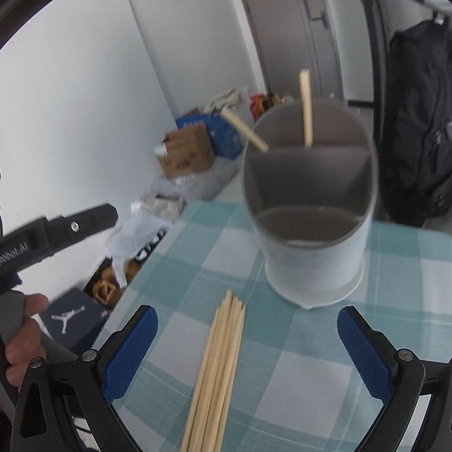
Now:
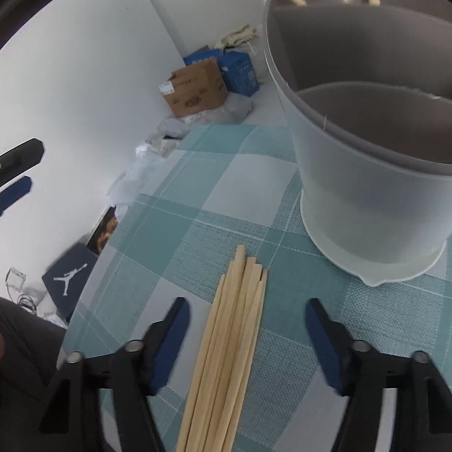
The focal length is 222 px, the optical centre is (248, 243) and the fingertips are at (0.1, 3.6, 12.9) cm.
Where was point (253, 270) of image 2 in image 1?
[237, 304]
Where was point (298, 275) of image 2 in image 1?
[264, 306]
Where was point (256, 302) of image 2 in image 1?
[239, 323]
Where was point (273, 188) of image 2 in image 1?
[249, 253]
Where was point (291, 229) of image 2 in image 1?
[260, 279]
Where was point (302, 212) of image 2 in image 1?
[266, 269]
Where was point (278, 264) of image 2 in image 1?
[252, 300]
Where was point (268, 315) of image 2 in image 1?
[247, 330]
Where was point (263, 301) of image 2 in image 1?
[243, 322]
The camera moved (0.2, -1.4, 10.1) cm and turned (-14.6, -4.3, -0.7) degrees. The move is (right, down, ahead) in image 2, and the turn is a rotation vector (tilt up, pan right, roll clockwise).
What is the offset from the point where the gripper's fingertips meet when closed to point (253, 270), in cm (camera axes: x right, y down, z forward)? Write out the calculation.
Match in image 1: (237, 304)
Lens distortion: too large to triangulate
Depth ≈ 15.5 cm
Right of the camera = (x − centre x) × depth ÷ focal length = (253 − 248) × 15.5 ÷ 222 = 0.3 cm
Down from the camera = (y − centre y) × depth ÷ focal length = (270 − 243) × 15.5 ÷ 222 = 1.9 cm
From the fingertips = (right, down, depth) − fingertips = (0.3, 1.9, 15.5) − (0.1, 3.6, 12.9) = (0.2, -1.7, 2.6) cm
Between the fingers? no
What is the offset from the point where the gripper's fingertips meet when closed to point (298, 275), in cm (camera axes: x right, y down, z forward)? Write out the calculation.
Match in image 1: (264, 306)
Lens distortion: too large to triangulate
Depth ≈ 14.8 cm
Right of the camera = (x − centre x) × depth ÷ focal length = (298 − 248) × 14.8 ÷ 222 = 3.3 cm
Down from the camera = (y − centre y) × depth ÷ focal length = (275 − 243) × 14.8 ÷ 222 = 2.1 cm
From the fingertips = (right, down, depth) − fingertips = (3.3, 2.1, 14.8) − (0.1, 3.6, 12.9) = (3.2, -1.5, 1.9) cm
Between the fingers? no
